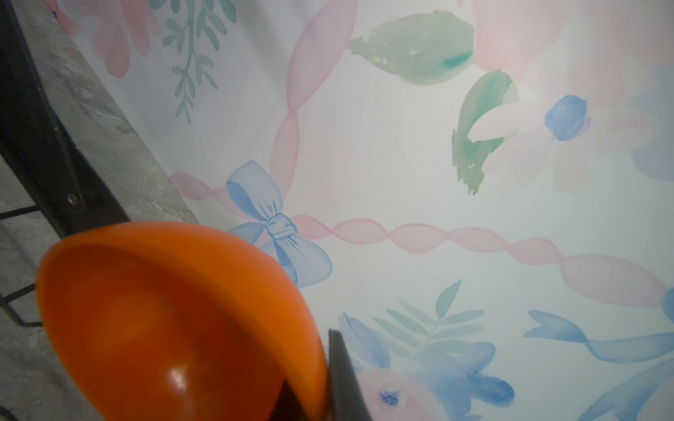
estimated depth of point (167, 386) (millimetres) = 110
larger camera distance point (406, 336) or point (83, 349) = point (406, 336)
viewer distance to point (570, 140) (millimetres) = 183
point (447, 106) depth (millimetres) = 190
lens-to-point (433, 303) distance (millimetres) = 248
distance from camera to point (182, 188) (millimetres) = 250
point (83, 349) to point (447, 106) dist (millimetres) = 256
